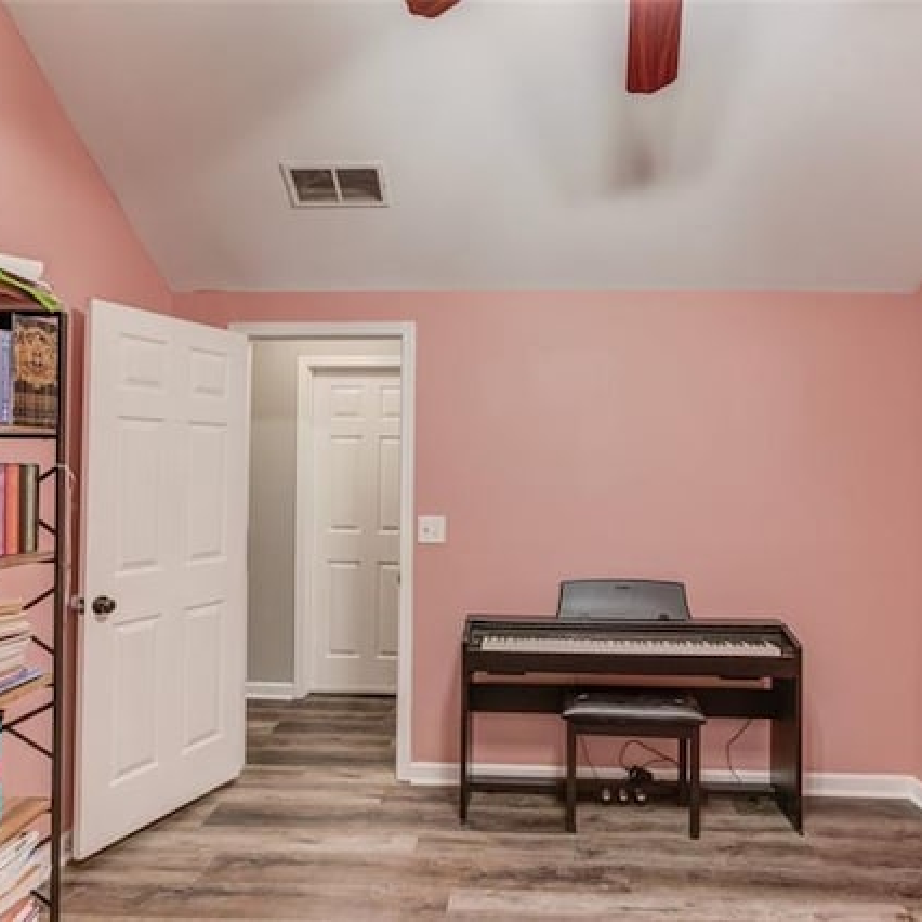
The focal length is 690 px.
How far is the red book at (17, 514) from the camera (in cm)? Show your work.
Opposite edges: (19, 464), (19, 553)
Real size ~ 23.8 cm
Size in the image = 553 - 464 = 89 px
Depth = focal length * real size / size in the image = 690 * 23.8 / 89 = 184.5 cm
